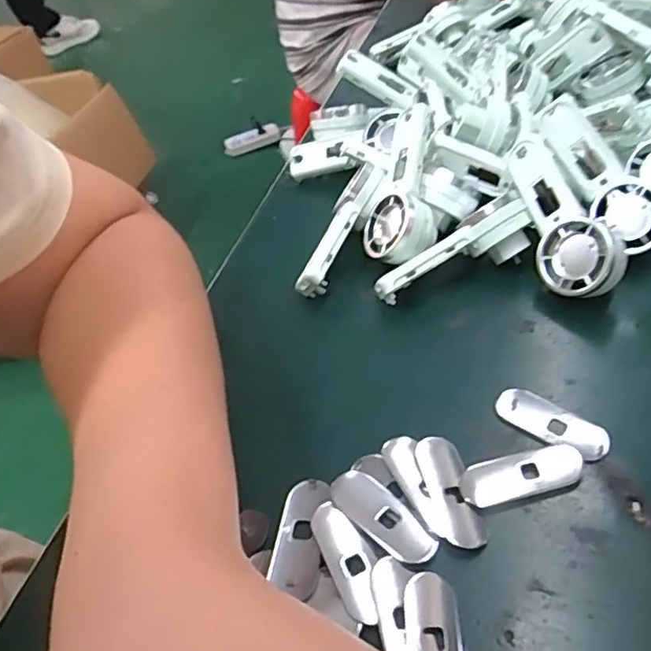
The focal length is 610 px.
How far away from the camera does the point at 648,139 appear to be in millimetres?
313

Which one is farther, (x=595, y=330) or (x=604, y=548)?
(x=595, y=330)

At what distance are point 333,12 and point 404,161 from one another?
66.1 cm

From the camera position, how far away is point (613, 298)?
0.994ft

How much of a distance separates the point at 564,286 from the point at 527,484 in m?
0.107

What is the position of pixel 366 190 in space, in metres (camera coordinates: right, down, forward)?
(0.025, -0.081, 0.358)

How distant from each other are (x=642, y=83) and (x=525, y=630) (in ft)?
1.045

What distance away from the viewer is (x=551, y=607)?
0.215 metres

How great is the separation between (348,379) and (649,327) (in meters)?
0.154

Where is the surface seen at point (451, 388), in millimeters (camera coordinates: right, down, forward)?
(61, 30, 289)

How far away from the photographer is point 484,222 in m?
0.313

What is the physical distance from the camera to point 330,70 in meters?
0.965

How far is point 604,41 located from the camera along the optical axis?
359 millimetres

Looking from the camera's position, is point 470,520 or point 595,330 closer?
point 470,520

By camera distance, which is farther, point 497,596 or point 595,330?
point 595,330

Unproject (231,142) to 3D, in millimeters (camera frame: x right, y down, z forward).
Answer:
(-263, -526, 1752)

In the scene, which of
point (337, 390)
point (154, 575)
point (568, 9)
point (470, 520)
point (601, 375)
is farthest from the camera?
point (568, 9)

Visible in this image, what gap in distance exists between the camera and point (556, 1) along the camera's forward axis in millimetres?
407

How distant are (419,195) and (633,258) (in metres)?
0.122

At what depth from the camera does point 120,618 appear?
0.139 meters

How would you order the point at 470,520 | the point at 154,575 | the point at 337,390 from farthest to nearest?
the point at 337,390 > the point at 470,520 > the point at 154,575

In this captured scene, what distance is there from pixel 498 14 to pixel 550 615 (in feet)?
1.615

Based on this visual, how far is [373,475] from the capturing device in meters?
0.265
